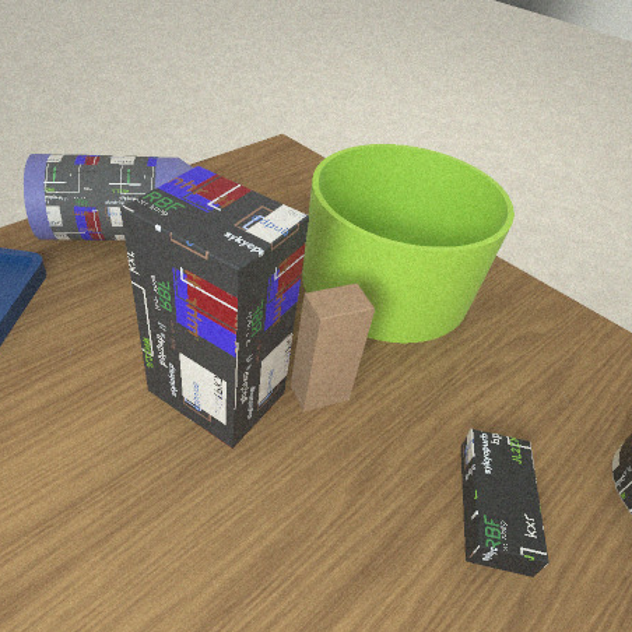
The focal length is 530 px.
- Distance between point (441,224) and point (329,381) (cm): 20.6 centimetres
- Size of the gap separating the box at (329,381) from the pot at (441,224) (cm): 4.4 centimetres
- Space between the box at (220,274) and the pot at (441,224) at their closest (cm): 7.7 centimetres
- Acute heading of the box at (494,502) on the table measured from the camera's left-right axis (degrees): 81°
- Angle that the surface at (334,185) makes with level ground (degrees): 88°
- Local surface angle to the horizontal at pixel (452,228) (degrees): 88°
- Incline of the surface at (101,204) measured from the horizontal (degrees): 66°
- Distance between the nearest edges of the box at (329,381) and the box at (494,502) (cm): 7.4 centimetres
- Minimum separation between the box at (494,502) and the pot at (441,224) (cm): 8.9 centimetres
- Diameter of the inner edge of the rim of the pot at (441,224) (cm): 13.4 centimetres
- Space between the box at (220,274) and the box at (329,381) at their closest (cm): 0.6 centimetres
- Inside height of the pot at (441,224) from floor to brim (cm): 7.8 centimetres
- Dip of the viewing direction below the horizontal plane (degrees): 43°
